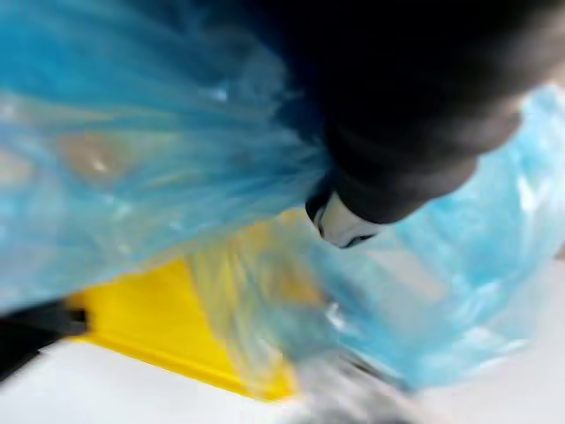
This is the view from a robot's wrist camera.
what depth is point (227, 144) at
9.4 cm.

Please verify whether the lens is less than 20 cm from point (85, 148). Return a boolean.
True

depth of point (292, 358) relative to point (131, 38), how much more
18.9 cm.

